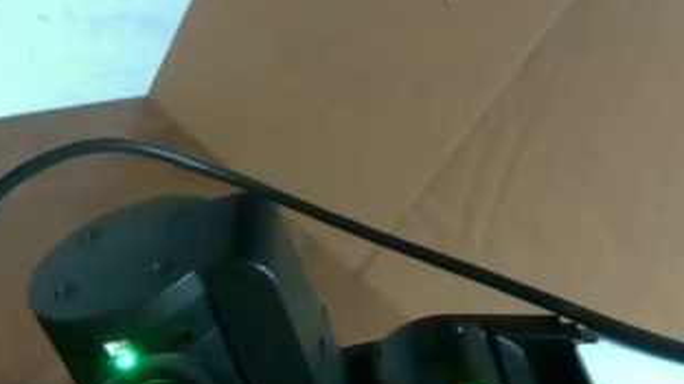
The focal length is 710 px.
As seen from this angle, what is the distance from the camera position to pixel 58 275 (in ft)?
0.568

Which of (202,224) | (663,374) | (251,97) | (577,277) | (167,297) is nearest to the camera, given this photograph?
(167,297)

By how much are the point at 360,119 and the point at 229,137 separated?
0.201m

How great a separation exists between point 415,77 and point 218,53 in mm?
280

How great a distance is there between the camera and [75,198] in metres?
0.757

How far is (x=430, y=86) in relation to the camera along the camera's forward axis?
896 millimetres

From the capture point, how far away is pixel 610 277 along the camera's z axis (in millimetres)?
874

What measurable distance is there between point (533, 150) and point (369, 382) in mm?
685

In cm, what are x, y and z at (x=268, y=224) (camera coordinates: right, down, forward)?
(-1.8, 0.8, 17.5)

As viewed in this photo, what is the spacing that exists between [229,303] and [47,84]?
760mm

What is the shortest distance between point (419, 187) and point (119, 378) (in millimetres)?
791

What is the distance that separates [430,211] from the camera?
936 mm

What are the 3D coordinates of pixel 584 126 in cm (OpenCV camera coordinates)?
(27.2, -7.3, 84.7)

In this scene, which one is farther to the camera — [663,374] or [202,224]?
[663,374]

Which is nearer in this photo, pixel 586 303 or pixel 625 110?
pixel 625 110

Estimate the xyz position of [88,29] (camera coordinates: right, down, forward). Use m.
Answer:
(-0.301, -0.192, 0.835)

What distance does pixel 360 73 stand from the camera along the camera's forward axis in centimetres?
92.4

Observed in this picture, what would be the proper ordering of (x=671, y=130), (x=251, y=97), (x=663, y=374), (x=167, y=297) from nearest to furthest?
1. (x=167, y=297)
2. (x=663, y=374)
3. (x=671, y=130)
4. (x=251, y=97)

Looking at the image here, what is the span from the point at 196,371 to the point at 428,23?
77.1cm

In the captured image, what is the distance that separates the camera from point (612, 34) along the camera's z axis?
815 millimetres

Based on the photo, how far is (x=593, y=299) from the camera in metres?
0.886

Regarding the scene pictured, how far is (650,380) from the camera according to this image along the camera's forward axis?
0.206 meters

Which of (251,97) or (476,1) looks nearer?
(476,1)
